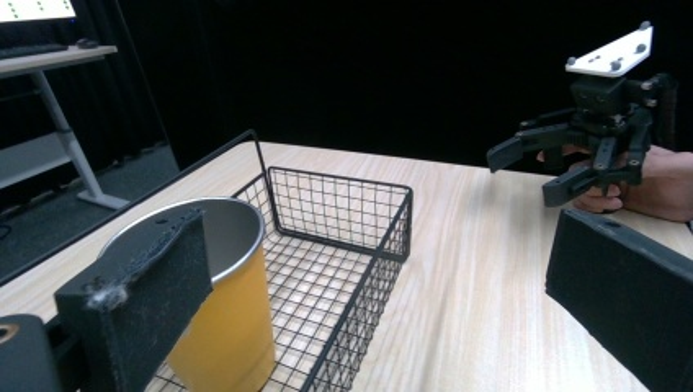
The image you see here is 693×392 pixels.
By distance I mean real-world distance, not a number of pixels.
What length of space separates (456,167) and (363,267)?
236 mm

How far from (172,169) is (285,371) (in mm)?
2187

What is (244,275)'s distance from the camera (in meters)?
0.174

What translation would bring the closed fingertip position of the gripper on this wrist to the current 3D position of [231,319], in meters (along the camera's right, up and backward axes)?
(-0.068, -0.055, -0.065)

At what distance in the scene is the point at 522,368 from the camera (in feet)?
0.773

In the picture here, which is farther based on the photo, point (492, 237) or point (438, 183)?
point (438, 183)

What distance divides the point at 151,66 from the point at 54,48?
0.486 metres

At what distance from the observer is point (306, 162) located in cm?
53.6

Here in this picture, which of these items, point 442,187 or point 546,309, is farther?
point 442,187

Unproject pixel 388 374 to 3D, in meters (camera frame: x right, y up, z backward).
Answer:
(0.028, -0.120, -0.238)

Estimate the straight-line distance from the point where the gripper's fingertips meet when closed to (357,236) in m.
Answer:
0.262

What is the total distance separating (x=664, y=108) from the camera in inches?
11.99

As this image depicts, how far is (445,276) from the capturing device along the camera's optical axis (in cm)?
31.3

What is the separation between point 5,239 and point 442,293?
2117mm

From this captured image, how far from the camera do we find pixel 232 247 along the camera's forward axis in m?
0.236

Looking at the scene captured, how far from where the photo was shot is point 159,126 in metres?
2.427

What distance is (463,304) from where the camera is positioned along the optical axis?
285mm

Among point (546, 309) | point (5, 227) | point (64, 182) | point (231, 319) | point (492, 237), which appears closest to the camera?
point (231, 319)

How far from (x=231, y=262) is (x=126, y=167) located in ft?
7.862

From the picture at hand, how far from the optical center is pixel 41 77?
148.6 centimetres

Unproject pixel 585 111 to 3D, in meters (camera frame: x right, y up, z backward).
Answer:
(0.229, 0.081, -0.337)

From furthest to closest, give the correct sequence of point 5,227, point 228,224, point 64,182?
point 64,182
point 5,227
point 228,224

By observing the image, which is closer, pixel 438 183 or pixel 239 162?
pixel 438 183

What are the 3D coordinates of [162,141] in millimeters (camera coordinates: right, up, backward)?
(-1298, 388, -2490)

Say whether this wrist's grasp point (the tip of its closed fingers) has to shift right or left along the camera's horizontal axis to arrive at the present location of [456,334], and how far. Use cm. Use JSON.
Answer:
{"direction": "right", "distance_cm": 7.2}

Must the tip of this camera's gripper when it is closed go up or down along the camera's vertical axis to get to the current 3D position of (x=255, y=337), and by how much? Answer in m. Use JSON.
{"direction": "down", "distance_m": 0.074}

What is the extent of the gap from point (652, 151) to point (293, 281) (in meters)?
0.345
